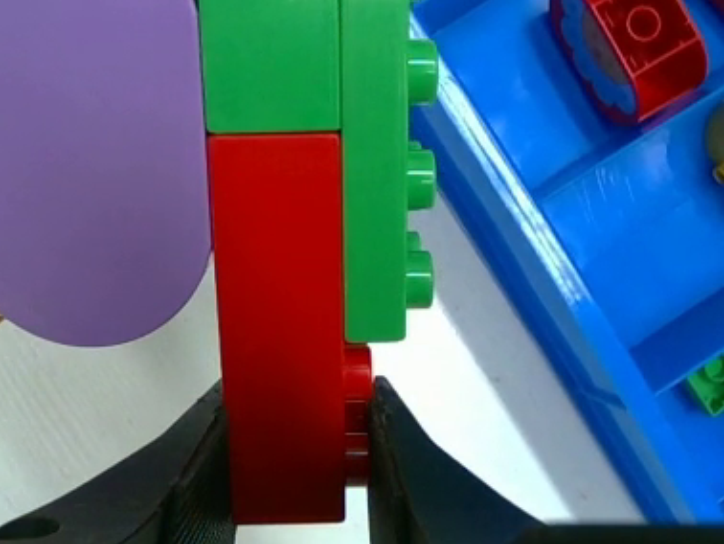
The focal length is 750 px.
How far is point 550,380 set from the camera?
0.334 meters

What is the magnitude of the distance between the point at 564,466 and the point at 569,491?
1.2 centimetres

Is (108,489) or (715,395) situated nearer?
(108,489)

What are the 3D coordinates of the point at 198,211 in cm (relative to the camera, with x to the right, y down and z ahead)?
(-2.4, -0.9, 10.8)

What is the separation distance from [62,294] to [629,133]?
267mm

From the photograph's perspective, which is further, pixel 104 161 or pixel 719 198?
pixel 719 198

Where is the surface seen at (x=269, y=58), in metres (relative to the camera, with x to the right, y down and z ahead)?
(-0.013, -0.029, 0.104)

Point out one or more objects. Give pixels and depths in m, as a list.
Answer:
- green brick [299, 12]: 0.103 m
- red brick [282, 318]: 0.113 m

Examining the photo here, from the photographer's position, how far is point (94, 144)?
105mm

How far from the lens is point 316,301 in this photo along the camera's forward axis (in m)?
0.112

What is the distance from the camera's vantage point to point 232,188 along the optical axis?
10.8 centimetres

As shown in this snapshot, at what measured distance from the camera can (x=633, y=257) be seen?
332 millimetres

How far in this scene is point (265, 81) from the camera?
0.343 feet

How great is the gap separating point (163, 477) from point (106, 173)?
4.4cm

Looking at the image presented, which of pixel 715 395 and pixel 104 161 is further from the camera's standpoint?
pixel 715 395

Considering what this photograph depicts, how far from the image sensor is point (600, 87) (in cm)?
31.1

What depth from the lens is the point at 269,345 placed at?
11.4 cm

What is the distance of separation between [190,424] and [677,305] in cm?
27.4
